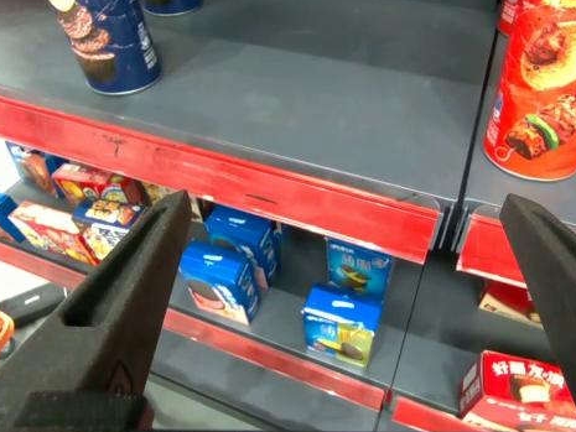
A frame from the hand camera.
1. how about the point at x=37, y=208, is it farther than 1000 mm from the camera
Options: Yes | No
No
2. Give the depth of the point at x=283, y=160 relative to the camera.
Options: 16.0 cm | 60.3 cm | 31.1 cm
31.1 cm
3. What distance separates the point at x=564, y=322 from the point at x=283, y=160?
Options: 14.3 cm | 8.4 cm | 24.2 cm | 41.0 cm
24.2 cm
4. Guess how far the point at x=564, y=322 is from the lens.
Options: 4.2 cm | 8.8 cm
8.8 cm
